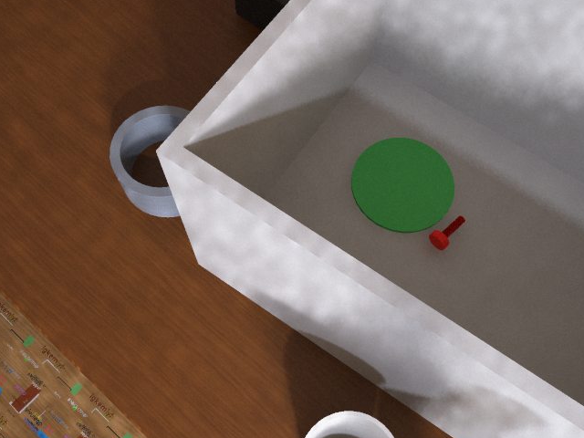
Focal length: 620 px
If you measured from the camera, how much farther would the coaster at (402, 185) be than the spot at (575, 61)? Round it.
~4 inches
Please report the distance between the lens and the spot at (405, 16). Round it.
~23 inches
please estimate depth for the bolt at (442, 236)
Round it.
~23 inches
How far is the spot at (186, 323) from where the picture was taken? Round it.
~22 inches
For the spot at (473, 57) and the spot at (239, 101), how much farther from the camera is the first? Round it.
~6 inches
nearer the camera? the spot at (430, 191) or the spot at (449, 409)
the spot at (449, 409)
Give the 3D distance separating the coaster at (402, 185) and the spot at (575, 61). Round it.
~7 inches
